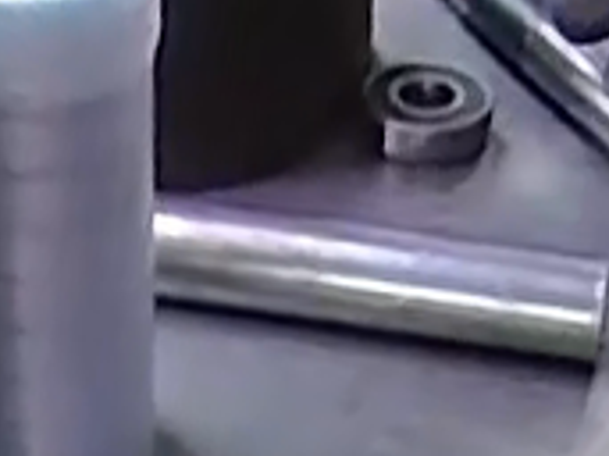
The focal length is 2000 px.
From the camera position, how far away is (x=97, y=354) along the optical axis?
377 mm

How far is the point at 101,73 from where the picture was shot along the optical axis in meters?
0.340

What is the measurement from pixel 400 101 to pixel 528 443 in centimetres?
12.2

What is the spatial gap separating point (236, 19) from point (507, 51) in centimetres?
8.6

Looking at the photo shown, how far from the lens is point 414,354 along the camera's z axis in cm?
44.4

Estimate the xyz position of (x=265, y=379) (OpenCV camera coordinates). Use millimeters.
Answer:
(-8, 33, 438)

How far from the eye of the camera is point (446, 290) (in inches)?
17.35

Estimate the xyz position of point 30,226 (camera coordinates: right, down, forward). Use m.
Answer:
(-0.047, 0.000, 0.354)

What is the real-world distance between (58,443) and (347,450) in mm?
63

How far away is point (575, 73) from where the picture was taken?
517 mm

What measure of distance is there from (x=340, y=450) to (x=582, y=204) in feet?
0.369

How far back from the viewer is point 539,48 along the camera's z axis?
53.4cm

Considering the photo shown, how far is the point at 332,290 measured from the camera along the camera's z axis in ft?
1.454

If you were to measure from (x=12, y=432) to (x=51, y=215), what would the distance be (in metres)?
0.054

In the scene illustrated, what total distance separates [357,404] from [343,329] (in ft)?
0.068

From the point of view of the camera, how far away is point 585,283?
1.426 feet

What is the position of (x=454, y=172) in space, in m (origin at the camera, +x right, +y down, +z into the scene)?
(0.038, -0.014, 0.504)

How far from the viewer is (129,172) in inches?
14.12
